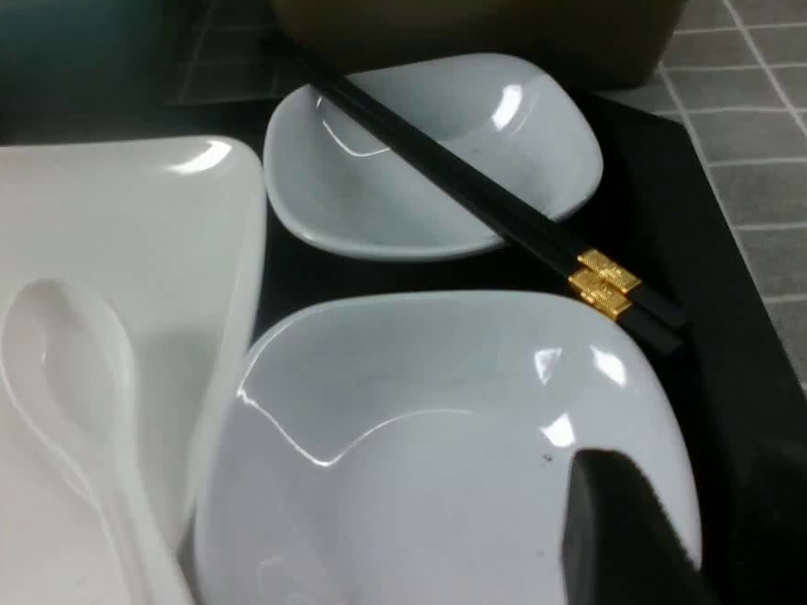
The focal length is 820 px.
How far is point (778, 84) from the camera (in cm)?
39.0
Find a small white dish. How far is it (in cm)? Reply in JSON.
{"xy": [421, 406], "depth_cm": 26.2}
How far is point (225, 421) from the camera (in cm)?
24.5
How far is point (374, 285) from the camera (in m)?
0.310
